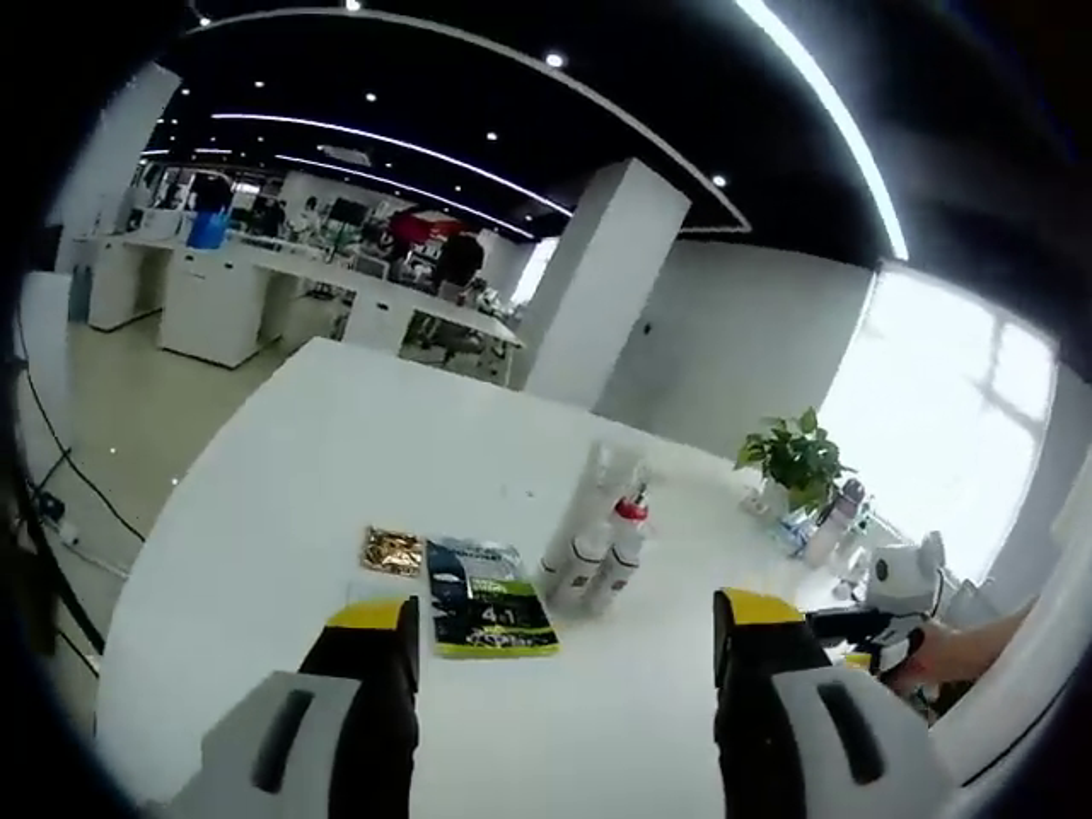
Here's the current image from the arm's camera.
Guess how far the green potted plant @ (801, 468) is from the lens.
0.900 m
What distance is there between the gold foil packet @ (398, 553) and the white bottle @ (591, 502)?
0.206 m
